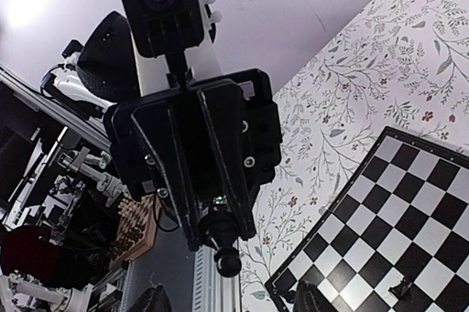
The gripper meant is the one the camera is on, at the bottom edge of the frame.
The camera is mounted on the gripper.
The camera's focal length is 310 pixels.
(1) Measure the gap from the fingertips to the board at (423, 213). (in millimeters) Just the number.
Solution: 279
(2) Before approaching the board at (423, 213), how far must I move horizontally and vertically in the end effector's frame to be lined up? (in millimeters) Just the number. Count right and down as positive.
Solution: 209, 101
